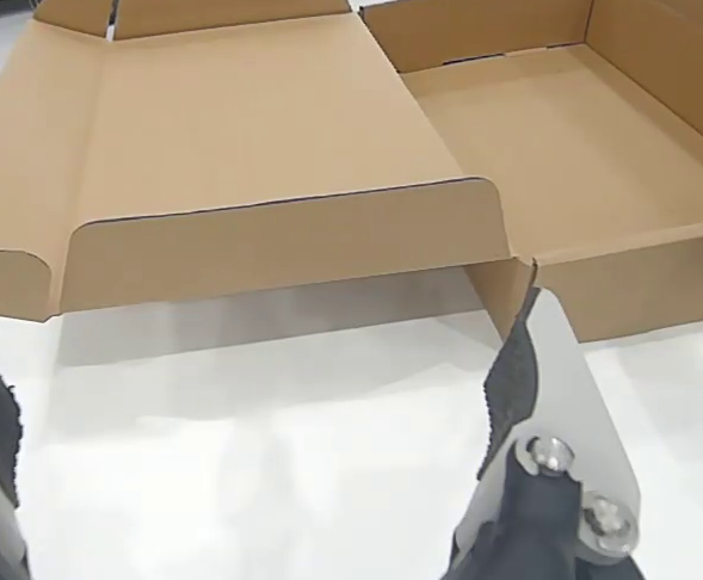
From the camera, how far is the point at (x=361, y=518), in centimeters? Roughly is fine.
About 26 cm.
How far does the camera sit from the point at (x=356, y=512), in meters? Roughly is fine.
About 0.26 m.
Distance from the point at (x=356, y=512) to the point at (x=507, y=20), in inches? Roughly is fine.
About 19 in.
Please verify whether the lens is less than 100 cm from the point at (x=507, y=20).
Yes.
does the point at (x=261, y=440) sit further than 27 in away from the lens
No.
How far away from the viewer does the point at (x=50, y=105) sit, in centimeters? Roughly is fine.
About 34 cm.
